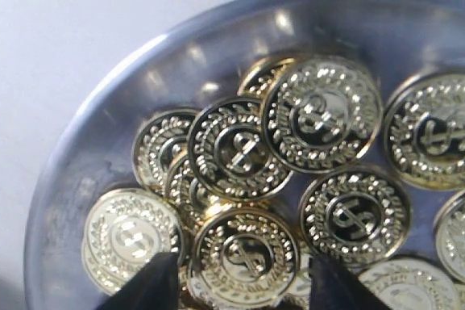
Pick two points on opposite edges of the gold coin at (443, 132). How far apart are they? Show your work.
Actual size ≈ 3.2 cm
Opposite edges: (443, 73), (443, 189)
Size in pixels = 189 − 73 = 116 px
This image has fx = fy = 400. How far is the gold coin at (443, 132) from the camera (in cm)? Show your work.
Distance = focal length × actual size ÷ size in pixels = 400 × 3.2 ÷ 116 = 11.0 cm
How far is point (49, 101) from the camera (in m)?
0.124
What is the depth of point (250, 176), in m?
0.117
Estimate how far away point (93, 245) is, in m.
0.129
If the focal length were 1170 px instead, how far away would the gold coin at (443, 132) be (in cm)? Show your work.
Distance = focal length × actual size ÷ size in pixels = 1170 × 3.2 ÷ 116 = 32.3 cm
